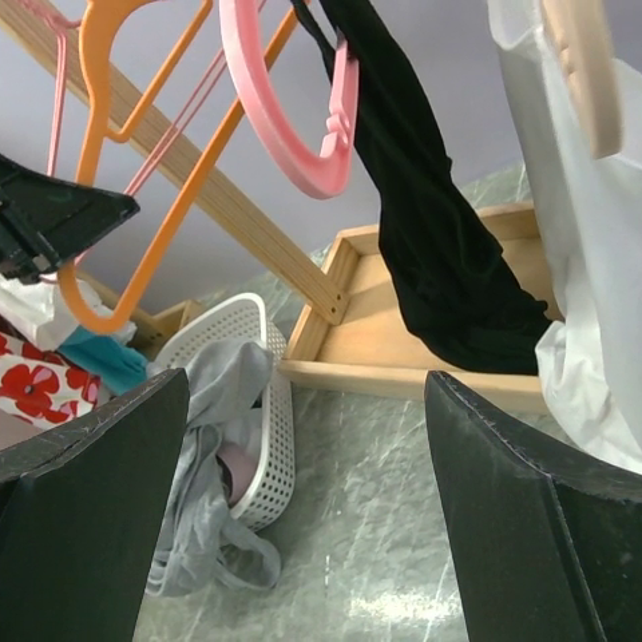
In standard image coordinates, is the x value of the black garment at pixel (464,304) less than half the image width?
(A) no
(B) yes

A

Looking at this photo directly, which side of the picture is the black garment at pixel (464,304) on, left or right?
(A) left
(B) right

B

